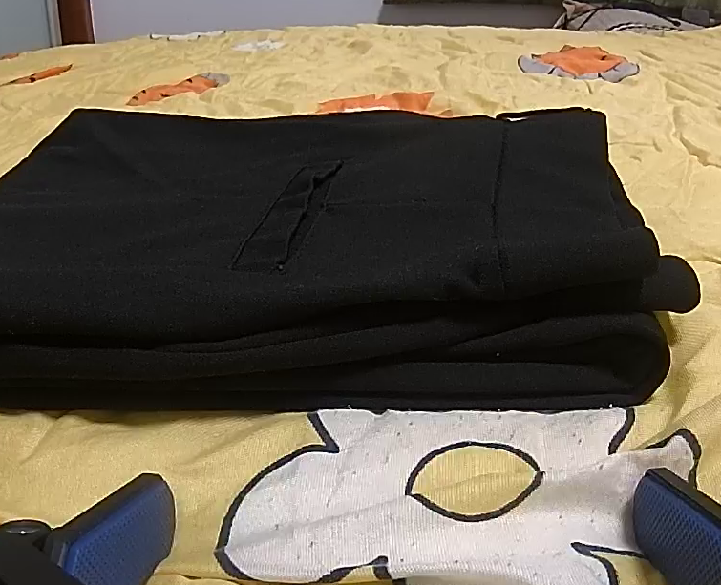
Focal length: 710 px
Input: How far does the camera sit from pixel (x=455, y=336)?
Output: About 17.4cm.
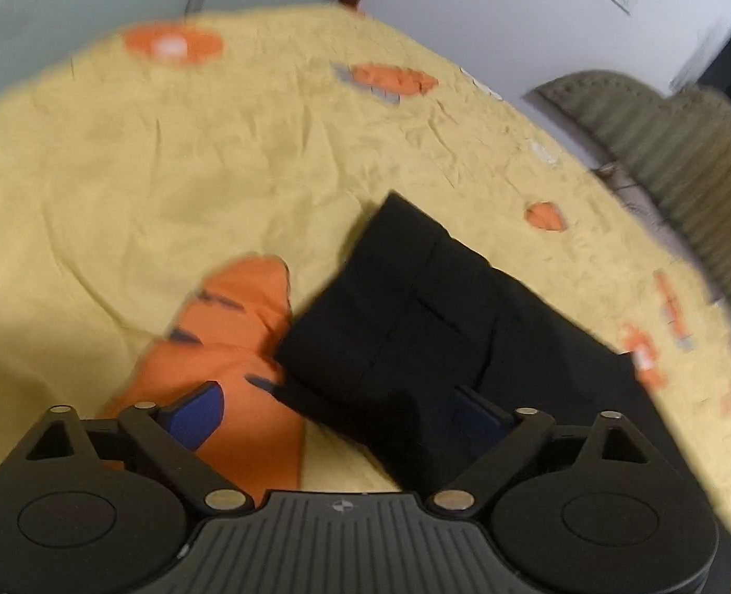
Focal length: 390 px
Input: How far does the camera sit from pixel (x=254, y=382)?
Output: About 16.4cm.
